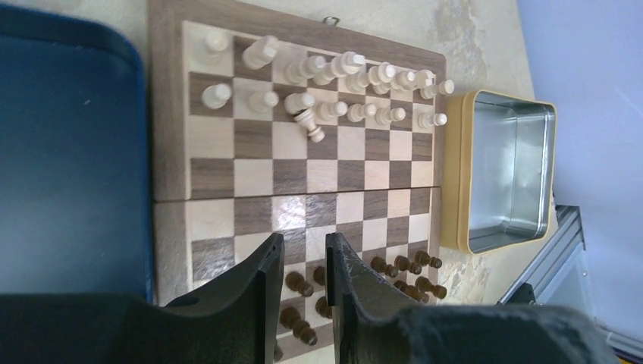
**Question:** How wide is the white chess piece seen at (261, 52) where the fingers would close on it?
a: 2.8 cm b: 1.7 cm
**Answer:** b

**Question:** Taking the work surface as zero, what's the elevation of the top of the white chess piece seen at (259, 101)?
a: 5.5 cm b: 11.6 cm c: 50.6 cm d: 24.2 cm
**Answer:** a

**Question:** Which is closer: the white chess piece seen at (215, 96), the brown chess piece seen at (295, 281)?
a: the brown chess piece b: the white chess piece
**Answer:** b

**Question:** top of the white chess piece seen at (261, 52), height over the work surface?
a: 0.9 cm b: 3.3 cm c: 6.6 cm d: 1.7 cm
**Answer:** c

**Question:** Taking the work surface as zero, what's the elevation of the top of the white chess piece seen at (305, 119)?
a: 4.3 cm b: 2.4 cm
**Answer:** a

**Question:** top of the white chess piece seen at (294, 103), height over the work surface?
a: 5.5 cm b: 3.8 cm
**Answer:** a

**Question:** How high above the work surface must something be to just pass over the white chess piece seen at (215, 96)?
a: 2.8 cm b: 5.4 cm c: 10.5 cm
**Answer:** b

